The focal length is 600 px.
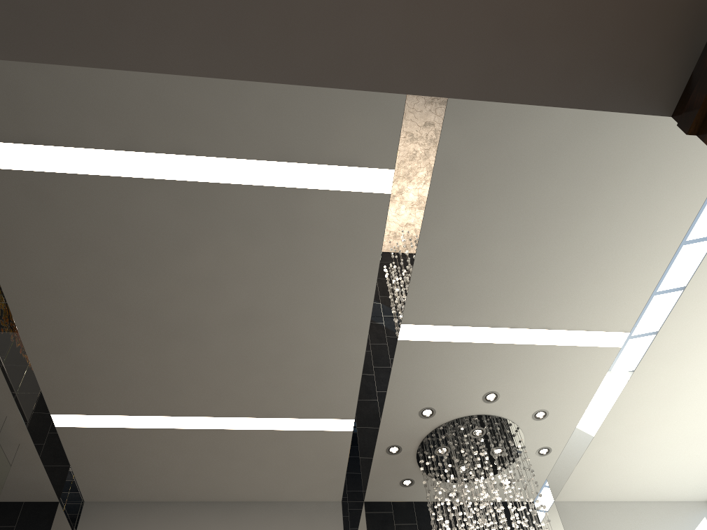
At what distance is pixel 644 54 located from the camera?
1345 millimetres

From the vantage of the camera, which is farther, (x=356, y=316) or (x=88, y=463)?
(x=88, y=463)

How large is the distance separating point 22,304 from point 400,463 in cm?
435

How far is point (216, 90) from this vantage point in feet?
14.8

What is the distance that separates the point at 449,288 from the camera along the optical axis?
18.3 ft

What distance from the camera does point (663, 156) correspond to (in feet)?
16.5

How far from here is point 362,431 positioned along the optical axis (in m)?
6.63

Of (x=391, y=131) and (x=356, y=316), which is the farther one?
(x=356, y=316)

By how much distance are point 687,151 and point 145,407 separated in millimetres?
5429

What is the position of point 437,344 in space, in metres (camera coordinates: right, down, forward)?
(0.83, 0.77, 5.96)

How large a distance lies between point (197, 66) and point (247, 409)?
5.42m

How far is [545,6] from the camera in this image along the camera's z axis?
4.21ft

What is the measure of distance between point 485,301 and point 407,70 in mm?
4574

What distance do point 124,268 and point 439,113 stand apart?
2.82 m

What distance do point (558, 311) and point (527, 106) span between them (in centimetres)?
203

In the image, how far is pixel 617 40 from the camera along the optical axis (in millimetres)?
1326

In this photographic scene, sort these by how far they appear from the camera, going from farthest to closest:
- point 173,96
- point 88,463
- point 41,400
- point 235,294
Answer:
point 88,463
point 41,400
point 235,294
point 173,96

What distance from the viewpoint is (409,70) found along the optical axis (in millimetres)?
1327

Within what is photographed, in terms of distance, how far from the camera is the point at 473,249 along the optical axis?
5.38m

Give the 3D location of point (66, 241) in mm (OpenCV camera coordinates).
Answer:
(-2319, -174, 5049)

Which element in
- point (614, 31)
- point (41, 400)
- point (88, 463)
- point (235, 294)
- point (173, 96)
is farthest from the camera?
point (88, 463)

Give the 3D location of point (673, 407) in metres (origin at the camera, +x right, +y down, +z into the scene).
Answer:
(3.69, 1.60, 6.77)

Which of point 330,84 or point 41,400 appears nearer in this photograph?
point 330,84
